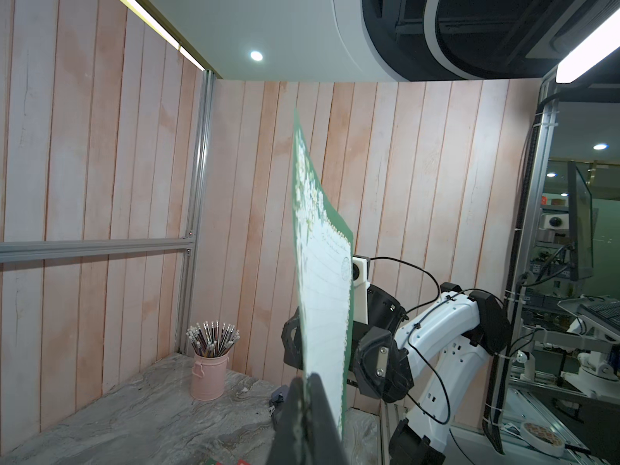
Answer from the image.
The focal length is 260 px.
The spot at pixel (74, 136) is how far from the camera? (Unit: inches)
22.1 in

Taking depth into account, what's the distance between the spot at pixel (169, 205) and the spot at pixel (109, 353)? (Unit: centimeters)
41.7 cm

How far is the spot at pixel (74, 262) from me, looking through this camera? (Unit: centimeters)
58.1 cm

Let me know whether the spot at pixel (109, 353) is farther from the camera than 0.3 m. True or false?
true

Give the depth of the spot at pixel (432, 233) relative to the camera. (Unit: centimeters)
76.0 cm

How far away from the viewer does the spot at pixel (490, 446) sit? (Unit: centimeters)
66.4 cm

